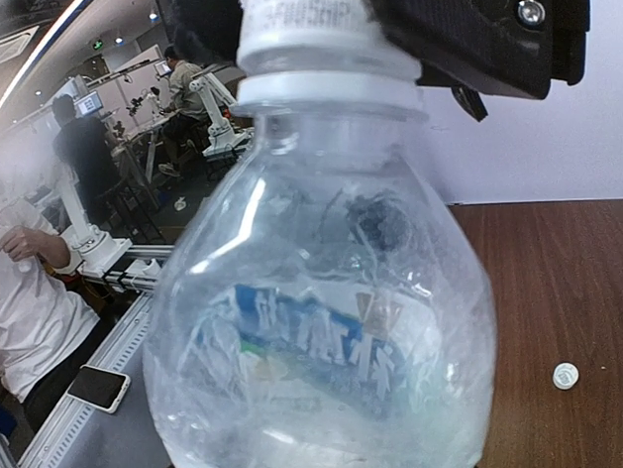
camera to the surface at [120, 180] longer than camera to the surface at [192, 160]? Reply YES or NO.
NO
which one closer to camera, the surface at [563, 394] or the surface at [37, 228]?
The surface at [563, 394]
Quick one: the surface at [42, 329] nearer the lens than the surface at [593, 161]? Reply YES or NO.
NO
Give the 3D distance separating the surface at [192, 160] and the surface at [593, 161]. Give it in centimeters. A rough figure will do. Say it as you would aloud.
Three hundred seventy-four centimetres
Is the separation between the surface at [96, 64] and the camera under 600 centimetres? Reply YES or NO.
YES
